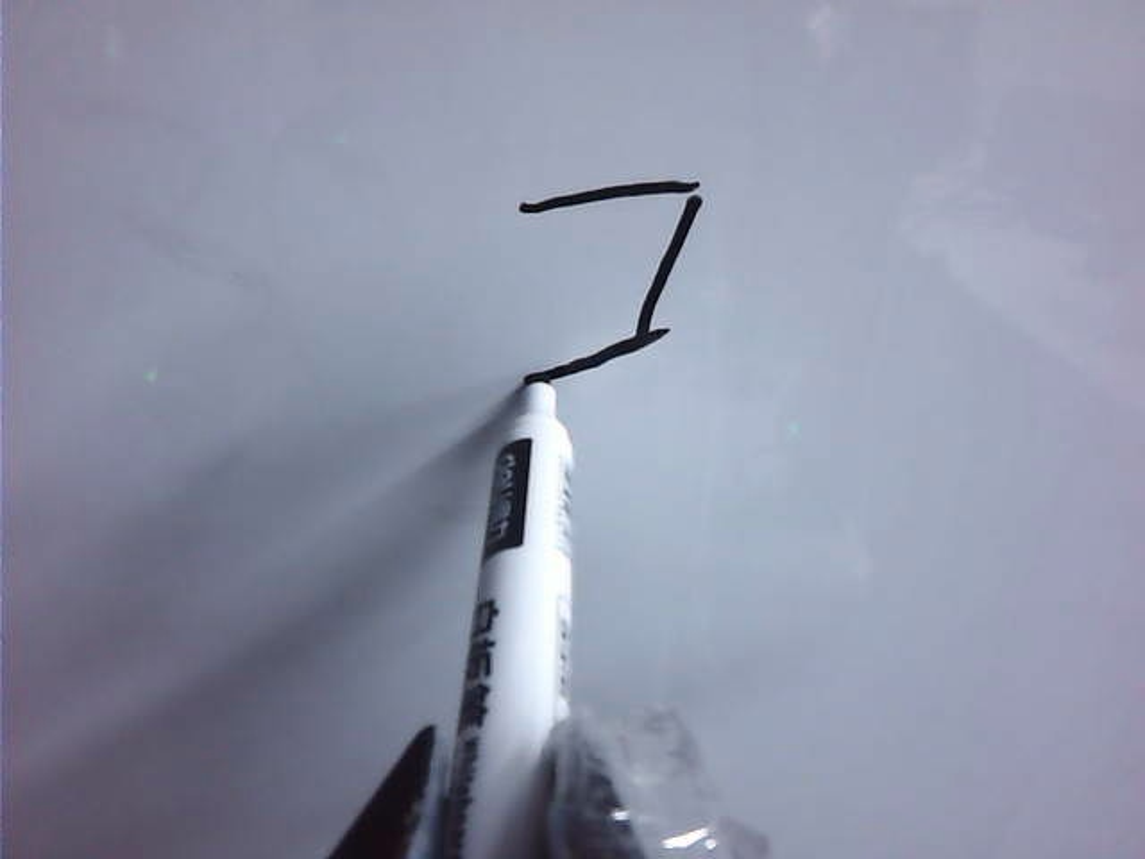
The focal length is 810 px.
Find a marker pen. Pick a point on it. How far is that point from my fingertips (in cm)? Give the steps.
Where the fingertips would meet: pixel (506, 743), depth ≈ 9.6 cm
Marker pen: pixel (514, 689), depth ≈ 10.1 cm
Ahead = object depth - fingertip depth = 10.1 - 9.6 = 0.5 cm
Right of the fingertips ≈ 0.0 cm
Down from the fingertips ≈ -0.5 cm
Total distance = √(ahead² + right² + down²) = √(0.5² + 0.0² + (-0.5)²) = 0.7 cm
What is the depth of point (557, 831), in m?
0.080
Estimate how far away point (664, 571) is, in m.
0.188
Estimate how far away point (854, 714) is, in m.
0.199
